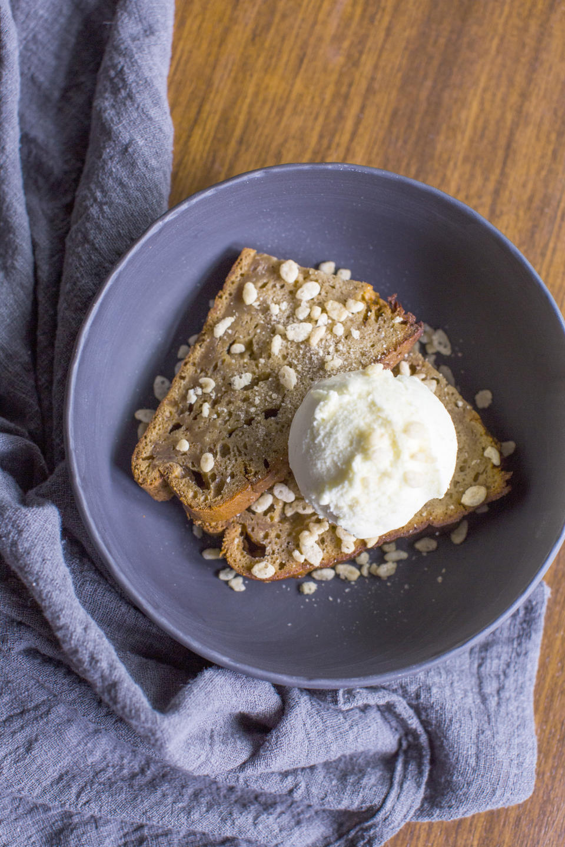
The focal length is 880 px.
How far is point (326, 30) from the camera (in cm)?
32.1
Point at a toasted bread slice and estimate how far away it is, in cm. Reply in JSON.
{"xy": [297, 513], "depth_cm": 30.4}
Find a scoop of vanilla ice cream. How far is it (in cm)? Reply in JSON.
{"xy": [371, 449], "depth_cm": 26.0}
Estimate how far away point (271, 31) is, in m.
0.319
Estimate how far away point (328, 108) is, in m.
0.319
